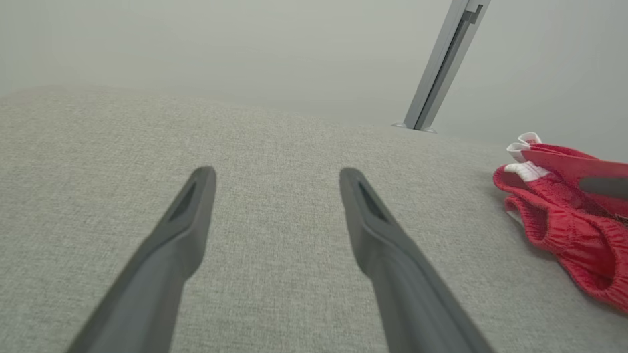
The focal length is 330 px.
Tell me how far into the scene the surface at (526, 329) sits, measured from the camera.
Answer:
approx. 214mm
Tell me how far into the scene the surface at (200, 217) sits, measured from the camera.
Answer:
approx. 84mm
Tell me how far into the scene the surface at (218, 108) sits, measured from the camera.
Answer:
approx. 390mm
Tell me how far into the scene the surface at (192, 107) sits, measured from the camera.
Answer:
approx. 385mm
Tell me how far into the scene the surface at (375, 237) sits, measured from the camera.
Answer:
approx. 78mm
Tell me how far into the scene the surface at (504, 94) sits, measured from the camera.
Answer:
approx. 732mm
